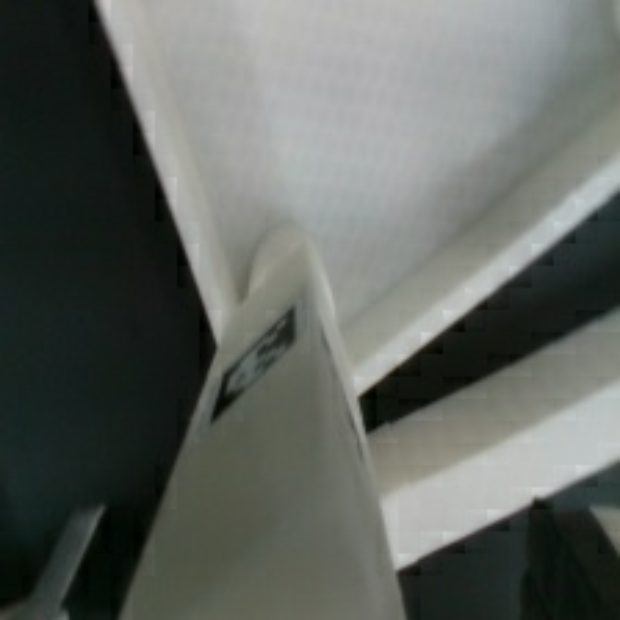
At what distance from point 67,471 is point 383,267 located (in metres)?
0.146

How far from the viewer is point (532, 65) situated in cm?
17.9

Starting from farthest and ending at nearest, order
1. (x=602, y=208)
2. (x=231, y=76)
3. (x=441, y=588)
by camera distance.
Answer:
(x=441, y=588), (x=602, y=208), (x=231, y=76)

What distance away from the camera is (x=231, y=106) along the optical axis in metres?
0.170

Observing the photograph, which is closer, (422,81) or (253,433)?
(253,433)

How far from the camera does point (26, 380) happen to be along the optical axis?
0.598 feet

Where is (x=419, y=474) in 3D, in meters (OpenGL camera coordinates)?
(0.043, -0.039, -0.180)

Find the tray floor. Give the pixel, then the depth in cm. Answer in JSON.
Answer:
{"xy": [416, 139], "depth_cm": 17.9}

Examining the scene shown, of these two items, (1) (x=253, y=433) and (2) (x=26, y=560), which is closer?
(1) (x=253, y=433)

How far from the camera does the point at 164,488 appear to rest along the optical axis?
198mm

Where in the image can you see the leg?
(278,444)

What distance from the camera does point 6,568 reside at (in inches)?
7.77

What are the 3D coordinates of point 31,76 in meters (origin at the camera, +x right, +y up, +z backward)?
(-0.104, 0.048, -0.162)

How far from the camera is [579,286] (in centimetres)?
20.0

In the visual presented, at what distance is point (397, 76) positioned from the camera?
0.174 metres

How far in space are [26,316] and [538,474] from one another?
0.212 metres

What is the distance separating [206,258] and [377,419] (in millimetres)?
92

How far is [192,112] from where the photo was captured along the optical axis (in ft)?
0.553

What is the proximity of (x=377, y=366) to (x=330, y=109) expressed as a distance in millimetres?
60
